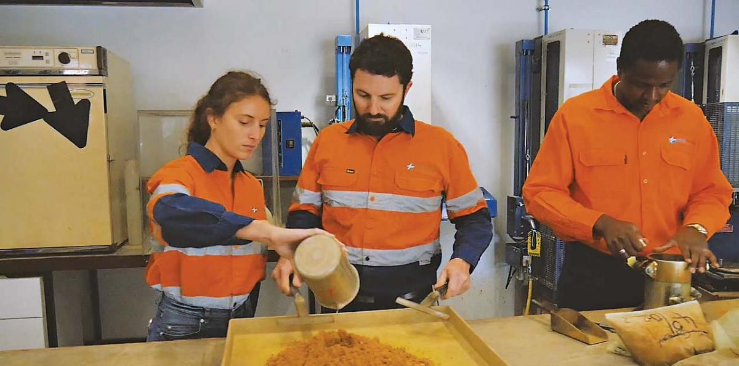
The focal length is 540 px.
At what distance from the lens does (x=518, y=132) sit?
324 cm

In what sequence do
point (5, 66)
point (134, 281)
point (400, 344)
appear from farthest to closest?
point (134, 281) → point (5, 66) → point (400, 344)

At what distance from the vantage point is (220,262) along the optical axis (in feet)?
4.91

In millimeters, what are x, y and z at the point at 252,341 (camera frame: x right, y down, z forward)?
(-275, 372, 1268)

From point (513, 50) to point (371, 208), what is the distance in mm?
2118

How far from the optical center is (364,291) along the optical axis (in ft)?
5.32

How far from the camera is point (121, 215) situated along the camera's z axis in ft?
8.87

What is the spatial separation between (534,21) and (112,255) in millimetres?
2707

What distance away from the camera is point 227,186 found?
1.58 meters

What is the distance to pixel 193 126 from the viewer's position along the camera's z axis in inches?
65.5

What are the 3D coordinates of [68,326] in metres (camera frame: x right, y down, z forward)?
(-1.56, 0.74, 2.79)

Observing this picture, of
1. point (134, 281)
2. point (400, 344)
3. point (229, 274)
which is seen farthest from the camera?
point (134, 281)

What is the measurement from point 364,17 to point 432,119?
728 mm

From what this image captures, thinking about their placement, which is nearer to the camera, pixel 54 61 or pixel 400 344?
pixel 400 344

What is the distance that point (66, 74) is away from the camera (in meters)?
2.47

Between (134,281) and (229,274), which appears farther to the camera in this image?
(134,281)

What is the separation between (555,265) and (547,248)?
120 mm

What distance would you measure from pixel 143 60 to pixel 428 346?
2478mm

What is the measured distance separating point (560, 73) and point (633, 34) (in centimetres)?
143

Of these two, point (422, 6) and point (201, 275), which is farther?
point (422, 6)

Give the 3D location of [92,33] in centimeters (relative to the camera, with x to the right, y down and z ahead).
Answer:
(-152, -82, 295)

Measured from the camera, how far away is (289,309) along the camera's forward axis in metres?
3.29

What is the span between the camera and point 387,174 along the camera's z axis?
1624 mm
